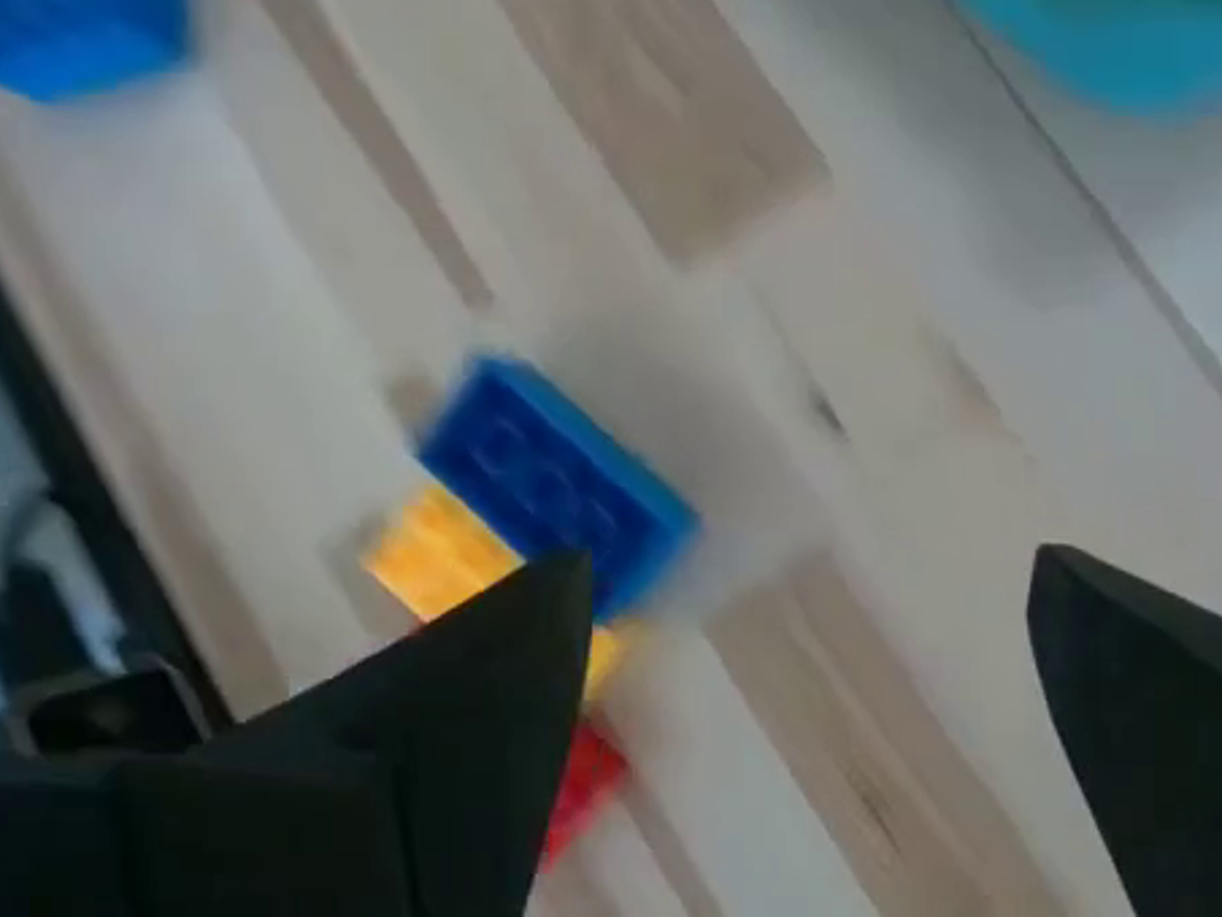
> Is the blue block at pixel (x=563, y=493) small enough across to fit a 10 millimetres opening? Return a boolean.
false
> How much length does the blue block at pixel (x=563, y=493) have?
About 64 millimetres, I think.
> At what distance from the camera does the blue block at pixel (x=563, y=493) appear?
Depth: 206 millimetres.
> What's the distance to the yellow block at pixel (x=442, y=555) from the camera position?
214 millimetres.
